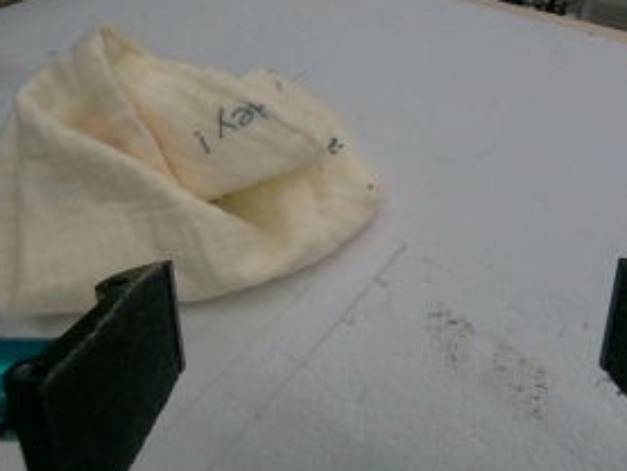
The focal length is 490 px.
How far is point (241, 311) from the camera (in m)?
0.188
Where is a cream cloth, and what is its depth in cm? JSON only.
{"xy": [164, 159], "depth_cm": 17.9}
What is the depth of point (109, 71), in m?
0.168
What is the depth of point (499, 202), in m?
0.230
